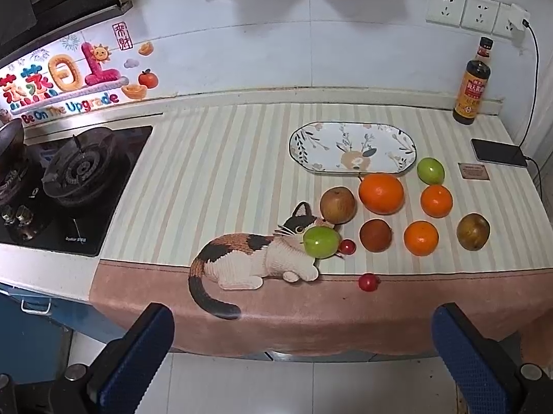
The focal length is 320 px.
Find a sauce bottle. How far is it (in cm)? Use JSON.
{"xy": [472, 83], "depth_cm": 64.2}
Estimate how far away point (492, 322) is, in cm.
50.1
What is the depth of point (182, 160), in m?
0.702
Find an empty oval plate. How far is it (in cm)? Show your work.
Pixel: (349, 146)
Edges: (287, 146), (416, 150)
Size in pixels = √((416 - 287)² + (150 - 146)²) = 129 px
Actual size ≈ 28.6 cm
Distance = focal length × actual size / size in pixels = 320 × 28.6 / 129 = 70.9 cm
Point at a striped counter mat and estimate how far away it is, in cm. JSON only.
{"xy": [216, 181], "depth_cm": 65.8}
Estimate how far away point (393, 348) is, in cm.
57.1
